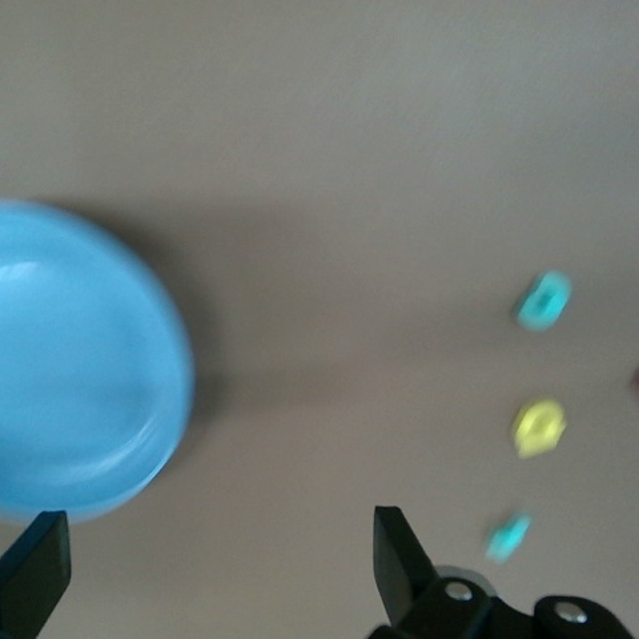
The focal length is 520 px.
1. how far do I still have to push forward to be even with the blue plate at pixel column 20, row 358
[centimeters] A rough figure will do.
15 centimetres
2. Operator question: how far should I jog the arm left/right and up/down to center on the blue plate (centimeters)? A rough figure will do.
13 centimetres to the left / 3 centimetres up
